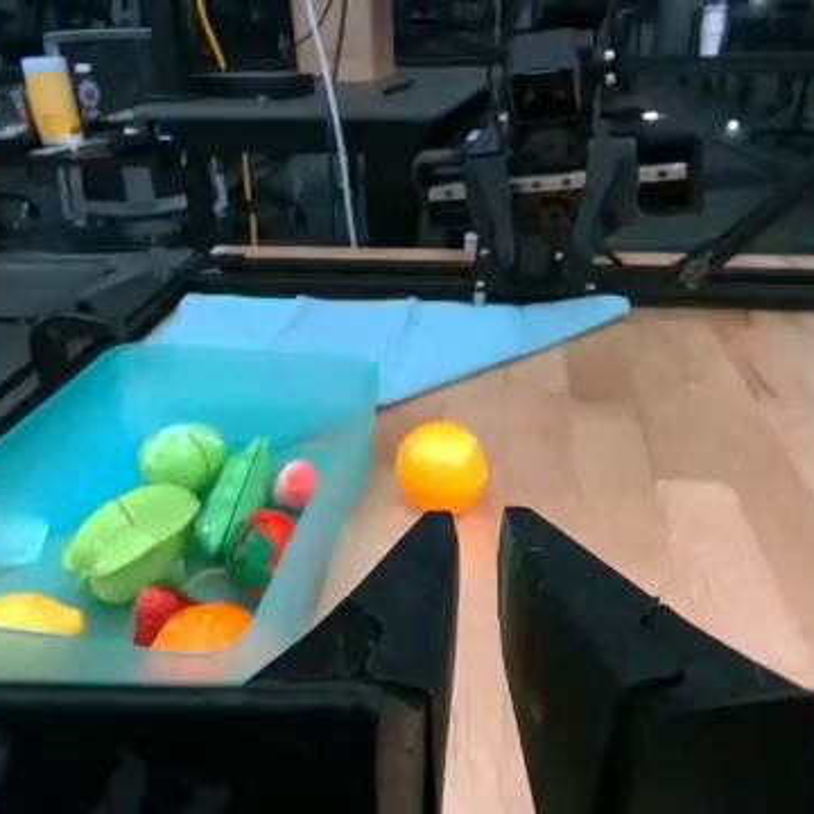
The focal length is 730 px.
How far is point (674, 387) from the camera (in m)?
0.58
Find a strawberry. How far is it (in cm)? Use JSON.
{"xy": [161, 602], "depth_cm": 33.8}
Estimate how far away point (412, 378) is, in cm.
59.4
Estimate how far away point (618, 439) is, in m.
0.52
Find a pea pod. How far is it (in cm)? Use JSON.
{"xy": [240, 487], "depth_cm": 41.8}
